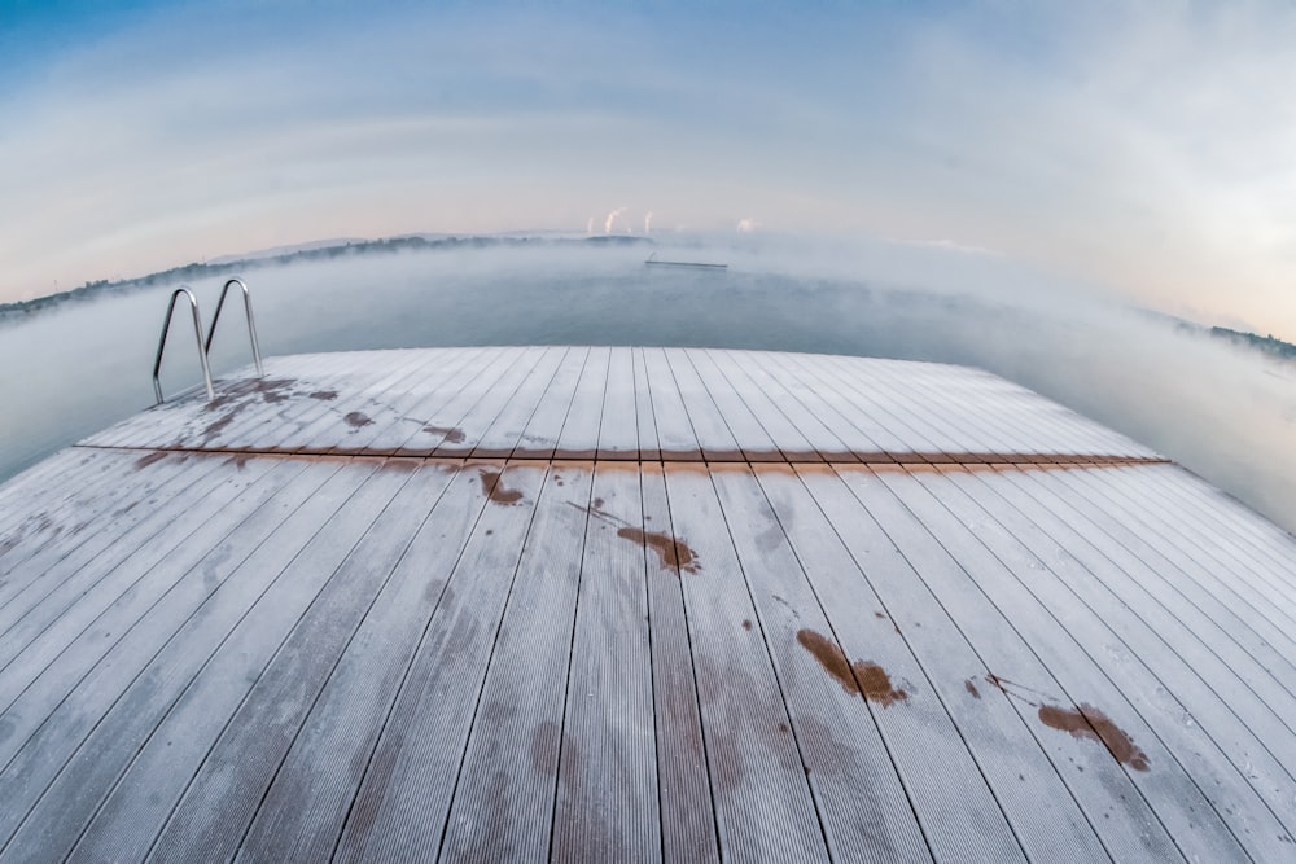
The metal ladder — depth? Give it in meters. 3.13 meters
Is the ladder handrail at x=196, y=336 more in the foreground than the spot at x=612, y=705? no
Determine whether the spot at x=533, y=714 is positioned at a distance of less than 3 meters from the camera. yes
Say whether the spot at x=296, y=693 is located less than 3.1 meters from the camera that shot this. yes
